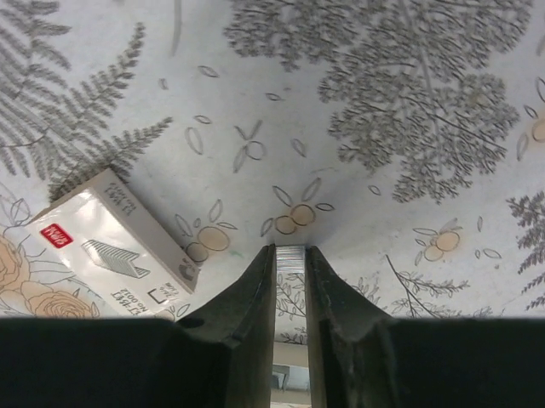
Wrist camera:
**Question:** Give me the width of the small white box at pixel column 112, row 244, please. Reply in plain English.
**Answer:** About 34 millimetres across.

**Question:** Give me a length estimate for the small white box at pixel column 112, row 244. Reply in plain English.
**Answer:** I make the small white box at pixel column 112, row 244 about 54 millimetres.

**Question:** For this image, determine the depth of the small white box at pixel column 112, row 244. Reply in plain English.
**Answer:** Close to 126 millimetres.

